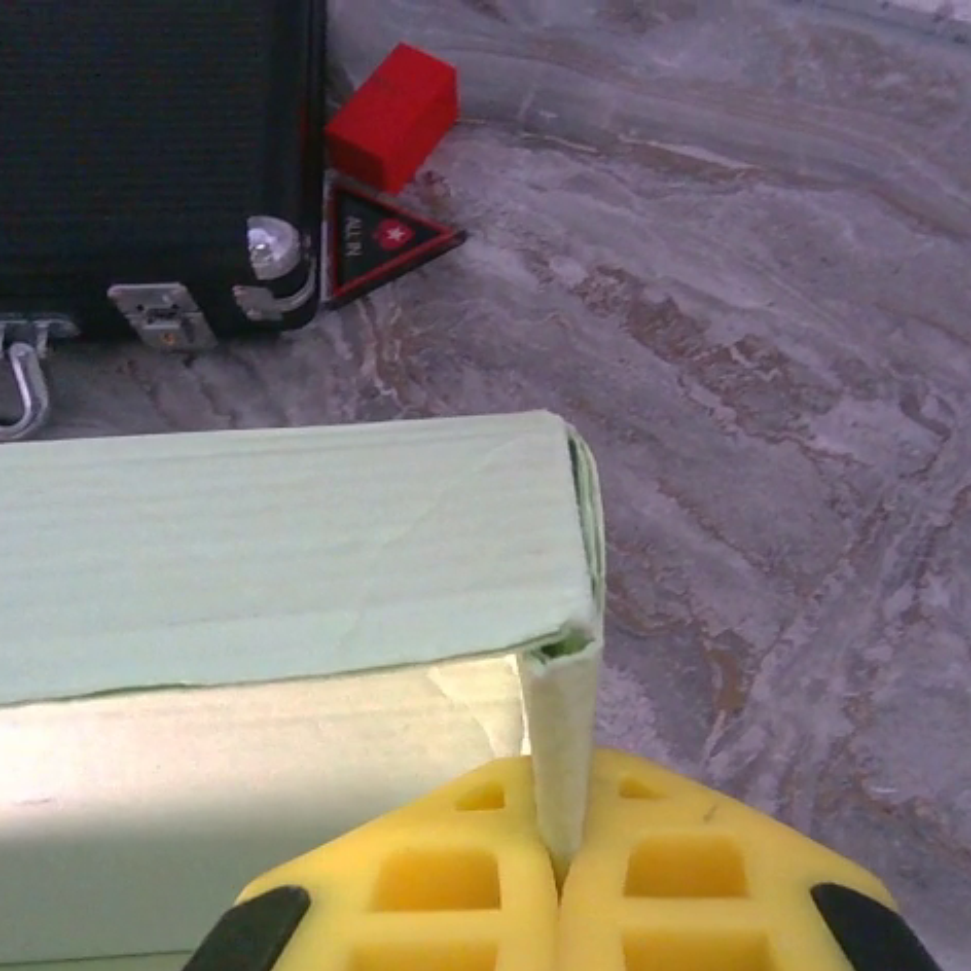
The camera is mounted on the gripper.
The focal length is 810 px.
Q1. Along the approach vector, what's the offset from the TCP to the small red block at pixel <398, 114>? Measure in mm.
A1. about 307 mm

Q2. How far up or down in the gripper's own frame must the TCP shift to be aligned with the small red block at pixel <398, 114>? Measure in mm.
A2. 73 mm up

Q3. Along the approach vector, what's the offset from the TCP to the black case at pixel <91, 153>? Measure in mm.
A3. about 232 mm

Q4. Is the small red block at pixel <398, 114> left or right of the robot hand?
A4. left

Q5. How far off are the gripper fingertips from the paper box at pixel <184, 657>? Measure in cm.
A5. about 4.9 cm

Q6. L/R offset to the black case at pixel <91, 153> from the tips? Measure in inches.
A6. 6.3 in left

